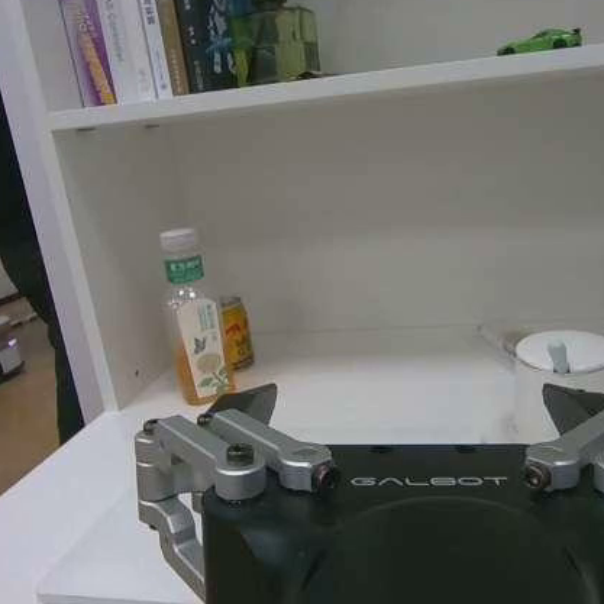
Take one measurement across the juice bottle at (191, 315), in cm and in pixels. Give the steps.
True size ≈ 5.4 cm
Edges: (169, 320), (217, 311)
Size in the image = √((217 - 169)² + (320 - 311)²) = 49 px
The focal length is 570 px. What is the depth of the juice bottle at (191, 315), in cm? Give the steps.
Distance from the camera = focal length × true size / size in the image = 570 × 5.4 / 49 = 62.8 cm
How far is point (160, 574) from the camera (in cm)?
39.7
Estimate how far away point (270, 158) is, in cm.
80.9
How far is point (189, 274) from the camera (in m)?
0.64
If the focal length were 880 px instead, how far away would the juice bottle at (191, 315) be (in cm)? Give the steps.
Distance from the camera = focal length × true size / size in the image = 880 × 5.4 / 49 = 97.0 cm
